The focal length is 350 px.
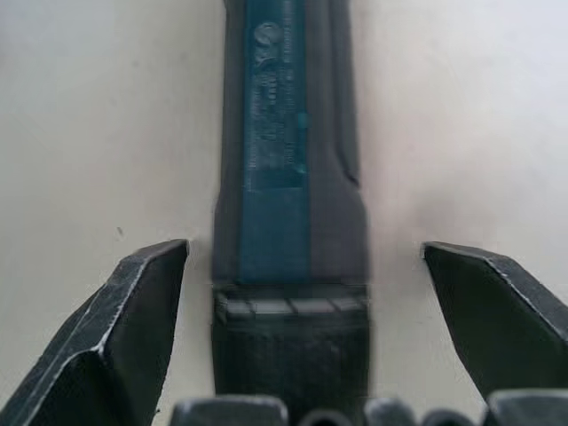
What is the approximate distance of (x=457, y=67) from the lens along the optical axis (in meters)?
0.112

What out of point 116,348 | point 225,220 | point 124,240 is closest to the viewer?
point 116,348

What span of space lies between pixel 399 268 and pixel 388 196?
2.2 centimetres

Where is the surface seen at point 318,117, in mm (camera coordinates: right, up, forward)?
(8, 23, 85)

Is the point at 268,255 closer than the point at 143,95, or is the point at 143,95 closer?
the point at 268,255

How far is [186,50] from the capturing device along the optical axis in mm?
118

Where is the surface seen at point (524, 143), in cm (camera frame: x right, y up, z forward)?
(7.4, 2.1, 10.8)

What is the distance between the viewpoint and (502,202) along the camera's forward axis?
0.105 meters

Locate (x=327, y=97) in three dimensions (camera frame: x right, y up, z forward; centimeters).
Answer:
(1.0, 2.9, 8.7)

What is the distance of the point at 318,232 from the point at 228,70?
0.051 m

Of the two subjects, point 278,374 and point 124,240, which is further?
point 124,240

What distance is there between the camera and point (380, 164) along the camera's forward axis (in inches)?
4.24

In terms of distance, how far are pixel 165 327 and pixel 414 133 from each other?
0.296 ft

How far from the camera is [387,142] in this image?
109 mm

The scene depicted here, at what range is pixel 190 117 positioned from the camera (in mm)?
114

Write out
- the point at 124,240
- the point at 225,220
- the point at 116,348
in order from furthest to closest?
1. the point at 124,240
2. the point at 225,220
3. the point at 116,348

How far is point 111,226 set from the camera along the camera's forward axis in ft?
0.358

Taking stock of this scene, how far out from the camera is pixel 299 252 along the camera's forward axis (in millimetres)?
77

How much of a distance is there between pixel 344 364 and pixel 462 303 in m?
0.033

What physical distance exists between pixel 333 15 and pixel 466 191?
0.065 m

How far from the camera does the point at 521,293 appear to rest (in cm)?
6.7

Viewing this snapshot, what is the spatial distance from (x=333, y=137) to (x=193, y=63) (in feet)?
0.204
